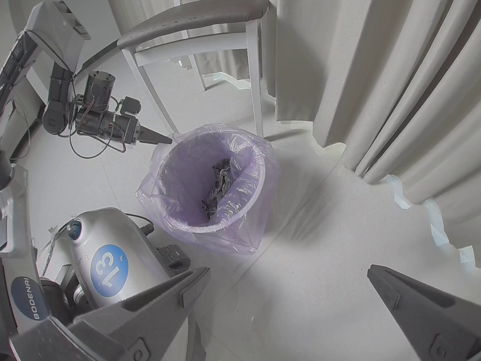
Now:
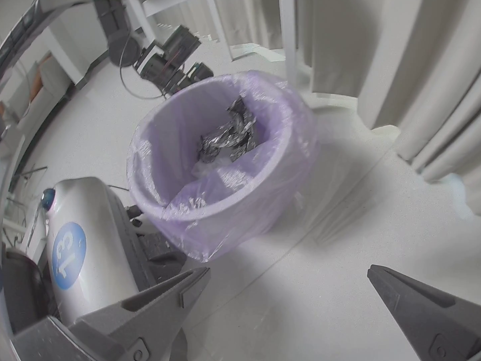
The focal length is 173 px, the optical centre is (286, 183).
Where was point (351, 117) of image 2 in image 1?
[308, 138]
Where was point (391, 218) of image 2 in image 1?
[343, 215]
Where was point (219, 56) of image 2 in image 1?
[191, 84]
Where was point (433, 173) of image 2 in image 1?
[372, 177]
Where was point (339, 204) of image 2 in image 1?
[302, 208]
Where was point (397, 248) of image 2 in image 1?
[350, 236]
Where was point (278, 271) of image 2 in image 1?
[262, 263]
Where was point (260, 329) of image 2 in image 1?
[255, 310]
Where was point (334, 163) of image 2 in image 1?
[296, 178]
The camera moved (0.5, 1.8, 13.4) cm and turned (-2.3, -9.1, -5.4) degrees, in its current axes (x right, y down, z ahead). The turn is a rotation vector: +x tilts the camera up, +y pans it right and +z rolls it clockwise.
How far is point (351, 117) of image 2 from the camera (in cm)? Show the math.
Same point in image 1: (308, 138)
Lens distortion: too large to triangulate
Estimated depth ≈ 49.5 cm
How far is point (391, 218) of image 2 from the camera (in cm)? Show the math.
Same point in image 1: (343, 215)
Lens distortion: too large to triangulate
Estimated depth ≈ 36.5 cm
